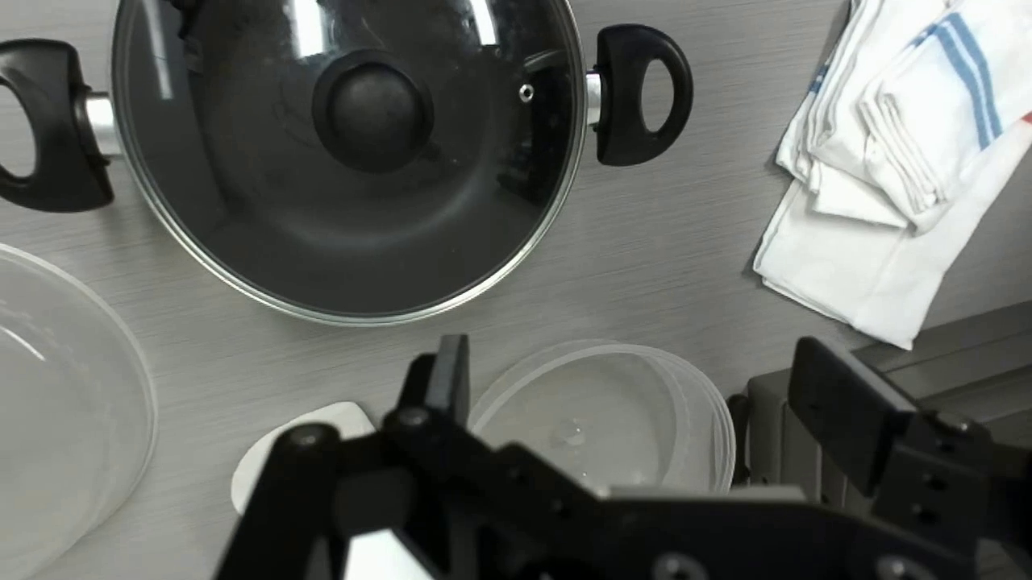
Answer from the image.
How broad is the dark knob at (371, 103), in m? about 0.056 metres
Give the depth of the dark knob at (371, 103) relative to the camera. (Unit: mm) about 271 millimetres
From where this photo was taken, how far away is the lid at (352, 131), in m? about 0.274 metres
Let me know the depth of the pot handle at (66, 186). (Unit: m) about 0.296 metres
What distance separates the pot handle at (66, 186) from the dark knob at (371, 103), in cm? about 16.3 centimetres
